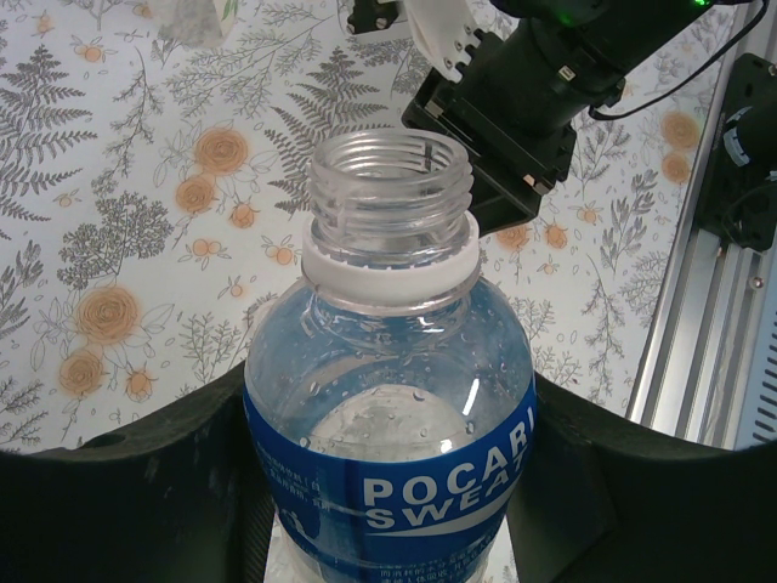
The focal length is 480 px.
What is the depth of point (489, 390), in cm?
10.2
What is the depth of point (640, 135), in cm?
43.0
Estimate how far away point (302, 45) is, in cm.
40.2
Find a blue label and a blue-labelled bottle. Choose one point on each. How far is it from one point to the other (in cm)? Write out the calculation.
Blue label: at (408, 521), depth ≈ 9.8 cm
Blue-labelled bottle: at (392, 409), depth ≈ 9.7 cm
Offset across the image ≈ 2.4 cm
Depth offset = 9.8 − 9.7 = 0.1 cm
Total distance = √(offset across the image² + depth offset²) = √(2.4² + 0.1²) = 2.4 cm
